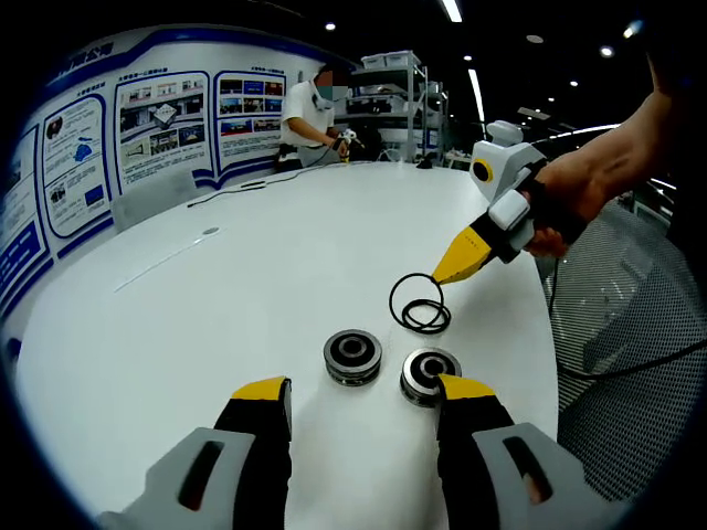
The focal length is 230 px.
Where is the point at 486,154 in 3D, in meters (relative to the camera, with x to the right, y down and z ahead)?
(0.130, -0.120, 0.192)

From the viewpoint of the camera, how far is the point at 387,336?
197 mm

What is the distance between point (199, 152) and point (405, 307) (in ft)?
7.59

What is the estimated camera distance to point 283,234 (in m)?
0.40

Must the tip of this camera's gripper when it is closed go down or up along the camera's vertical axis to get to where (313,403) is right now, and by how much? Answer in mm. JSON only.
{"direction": "down", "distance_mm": 33}

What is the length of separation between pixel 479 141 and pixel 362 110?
8.306 ft

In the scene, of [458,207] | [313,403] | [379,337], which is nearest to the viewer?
[313,403]

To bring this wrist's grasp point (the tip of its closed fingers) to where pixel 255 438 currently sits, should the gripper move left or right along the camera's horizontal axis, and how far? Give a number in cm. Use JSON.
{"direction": "left", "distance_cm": 3.8}

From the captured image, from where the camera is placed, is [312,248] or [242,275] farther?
[312,248]

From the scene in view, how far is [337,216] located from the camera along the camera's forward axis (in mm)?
470

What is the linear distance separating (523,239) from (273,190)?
793 millimetres

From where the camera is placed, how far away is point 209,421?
117mm

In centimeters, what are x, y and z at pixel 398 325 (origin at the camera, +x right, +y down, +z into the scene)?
(3.6, 4.9, 20.9)

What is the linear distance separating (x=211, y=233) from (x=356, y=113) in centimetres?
245.8

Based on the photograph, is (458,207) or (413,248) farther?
(458,207)

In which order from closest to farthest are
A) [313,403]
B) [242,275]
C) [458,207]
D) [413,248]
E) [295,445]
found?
[295,445] → [313,403] → [242,275] → [413,248] → [458,207]

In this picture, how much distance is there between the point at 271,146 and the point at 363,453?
2.82 metres

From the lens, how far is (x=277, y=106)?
2065 millimetres

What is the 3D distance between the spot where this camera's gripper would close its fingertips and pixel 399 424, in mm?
48

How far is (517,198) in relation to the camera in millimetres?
145

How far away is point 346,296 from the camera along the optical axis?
0.25m

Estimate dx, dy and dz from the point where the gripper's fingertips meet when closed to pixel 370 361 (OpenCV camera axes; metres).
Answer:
(0.004, 0.004, 0.037)

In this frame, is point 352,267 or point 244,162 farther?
point 244,162

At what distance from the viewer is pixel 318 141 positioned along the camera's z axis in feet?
4.25

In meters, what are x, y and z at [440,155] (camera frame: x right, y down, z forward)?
(1.307, -1.873, 3.291)

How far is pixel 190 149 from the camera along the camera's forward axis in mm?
1478

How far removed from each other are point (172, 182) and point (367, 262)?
3.317 feet
